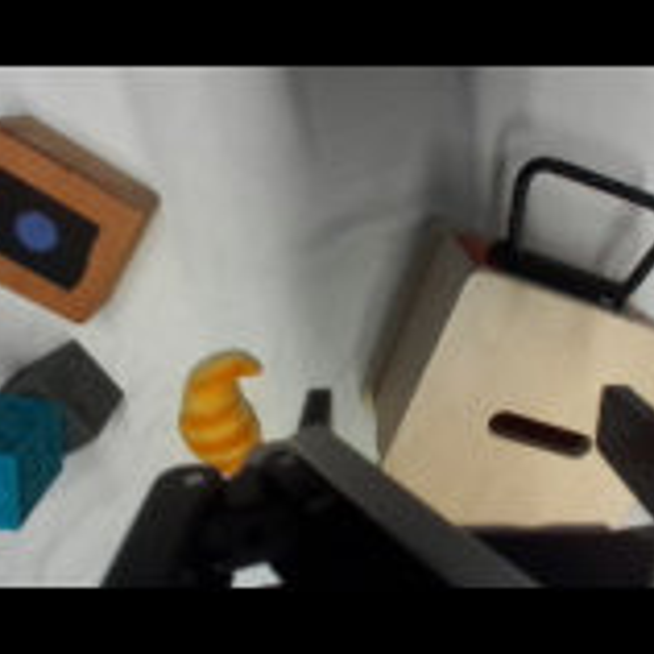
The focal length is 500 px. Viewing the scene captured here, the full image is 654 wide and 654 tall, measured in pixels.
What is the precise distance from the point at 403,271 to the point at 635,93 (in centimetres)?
17.7

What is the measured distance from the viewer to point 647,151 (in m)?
0.305

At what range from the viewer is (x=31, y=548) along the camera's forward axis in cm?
45.6

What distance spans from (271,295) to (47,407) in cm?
15.5

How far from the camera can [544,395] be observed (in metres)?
0.255

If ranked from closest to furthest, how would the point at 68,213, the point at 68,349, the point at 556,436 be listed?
the point at 556,436, the point at 68,213, the point at 68,349

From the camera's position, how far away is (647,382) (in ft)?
0.823

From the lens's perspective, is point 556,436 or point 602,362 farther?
point 556,436

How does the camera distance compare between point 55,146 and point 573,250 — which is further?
point 573,250

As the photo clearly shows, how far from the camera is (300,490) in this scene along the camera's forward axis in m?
0.099

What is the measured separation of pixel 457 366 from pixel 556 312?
5.5 centimetres

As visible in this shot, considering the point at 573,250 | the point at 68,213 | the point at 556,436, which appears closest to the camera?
the point at 556,436

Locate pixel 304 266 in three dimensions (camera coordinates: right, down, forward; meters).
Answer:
(-0.015, -0.041, 0.344)

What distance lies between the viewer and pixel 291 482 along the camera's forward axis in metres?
0.101

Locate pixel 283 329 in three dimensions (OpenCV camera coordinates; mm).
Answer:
(-31, 2, 364)

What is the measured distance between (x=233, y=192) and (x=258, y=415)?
0.559 feet

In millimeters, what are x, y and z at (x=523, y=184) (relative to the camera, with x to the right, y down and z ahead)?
(108, -78, 268)

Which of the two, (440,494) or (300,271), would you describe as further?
(300,271)

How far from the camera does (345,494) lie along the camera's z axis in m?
0.087

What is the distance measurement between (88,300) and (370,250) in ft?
0.586

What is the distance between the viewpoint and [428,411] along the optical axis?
261mm

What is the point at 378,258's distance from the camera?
13.39 inches

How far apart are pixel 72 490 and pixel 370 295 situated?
0.297 m
